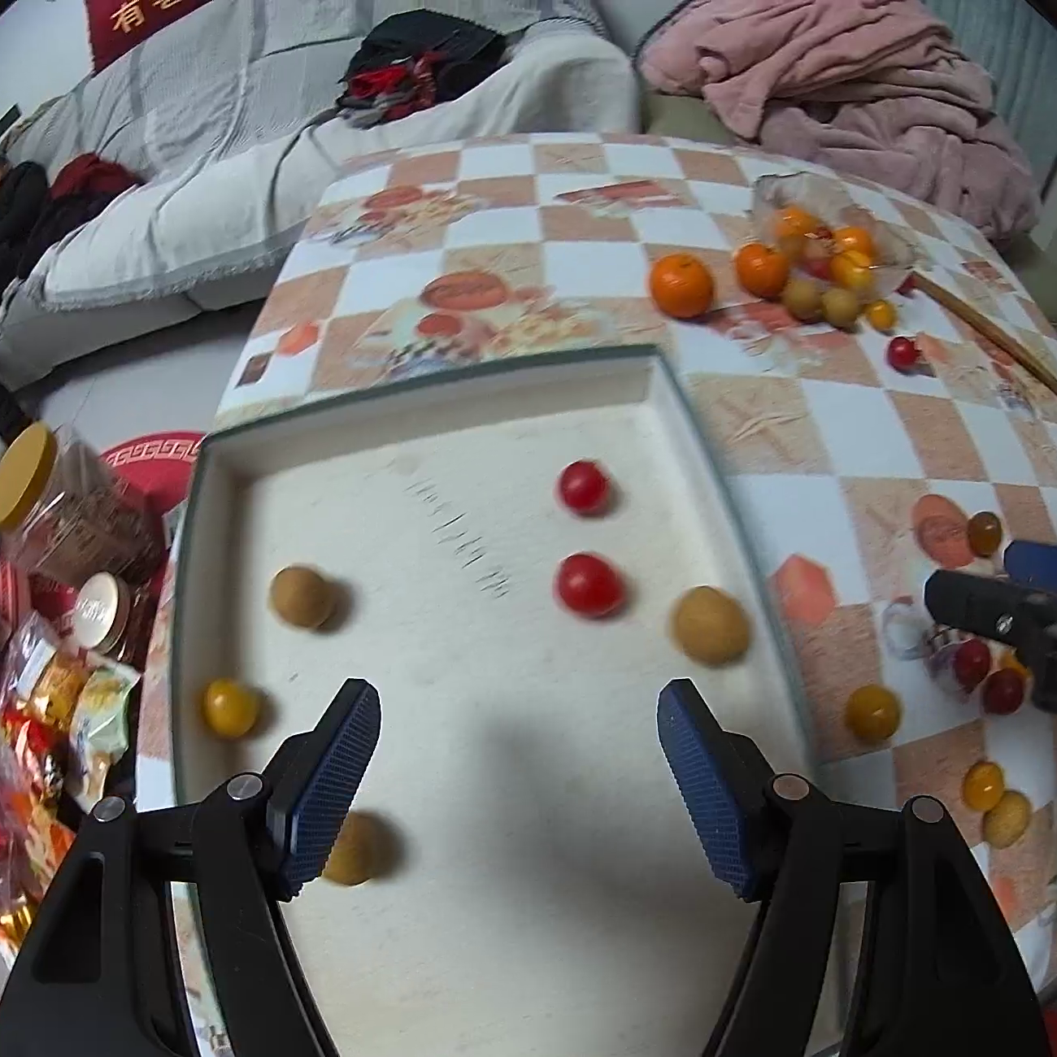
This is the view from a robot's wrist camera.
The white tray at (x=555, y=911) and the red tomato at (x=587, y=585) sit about 115 millimetres from each other.
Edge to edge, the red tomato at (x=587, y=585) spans 25 millimetres.
